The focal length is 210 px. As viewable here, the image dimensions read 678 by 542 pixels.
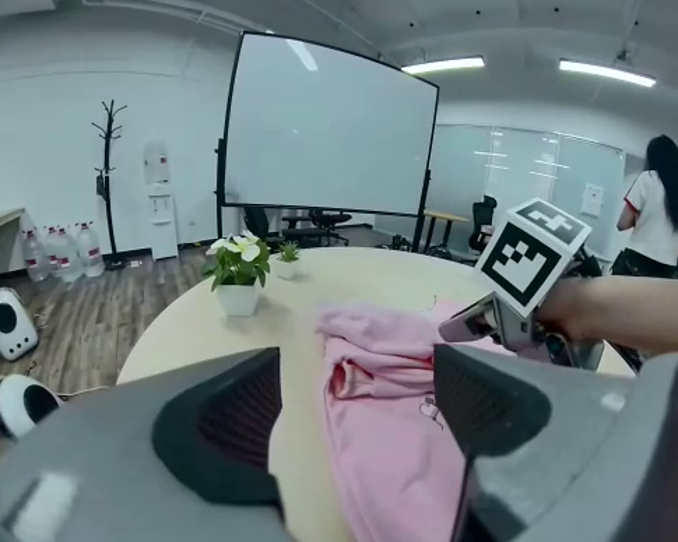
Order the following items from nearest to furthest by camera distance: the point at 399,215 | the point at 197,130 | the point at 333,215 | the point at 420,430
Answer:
1. the point at 420,430
2. the point at 399,215
3. the point at 197,130
4. the point at 333,215

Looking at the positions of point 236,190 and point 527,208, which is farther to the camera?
point 236,190

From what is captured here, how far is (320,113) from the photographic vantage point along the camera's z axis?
2.937ft

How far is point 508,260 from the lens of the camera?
0.463 ft

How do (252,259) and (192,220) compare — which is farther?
(192,220)

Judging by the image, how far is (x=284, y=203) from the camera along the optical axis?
1052 mm

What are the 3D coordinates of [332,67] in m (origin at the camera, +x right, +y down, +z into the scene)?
(-0.055, -1.025, 0.790)

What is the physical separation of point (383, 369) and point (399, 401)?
44 millimetres

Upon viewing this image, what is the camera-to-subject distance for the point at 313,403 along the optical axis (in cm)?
23.4

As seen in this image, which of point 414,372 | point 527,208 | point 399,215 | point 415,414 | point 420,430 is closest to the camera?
point 527,208

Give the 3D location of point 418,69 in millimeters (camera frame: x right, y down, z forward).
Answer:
(1096, -2845, 2072)

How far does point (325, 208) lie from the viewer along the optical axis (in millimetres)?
1140

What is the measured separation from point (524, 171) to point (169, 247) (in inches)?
198.88

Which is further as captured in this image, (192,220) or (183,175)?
(192,220)

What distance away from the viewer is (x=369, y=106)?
36.86 inches

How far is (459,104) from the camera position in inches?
107.28

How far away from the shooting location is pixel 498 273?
15.1 cm

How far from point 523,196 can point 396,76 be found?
3.070 m

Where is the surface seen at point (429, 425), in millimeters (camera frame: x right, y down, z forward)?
(98, 177, 201)

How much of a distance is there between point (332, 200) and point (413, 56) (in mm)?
3922

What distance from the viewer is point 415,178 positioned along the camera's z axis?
1207 mm

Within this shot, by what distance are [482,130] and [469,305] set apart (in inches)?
152.68

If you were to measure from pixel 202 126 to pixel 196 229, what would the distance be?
1279 mm
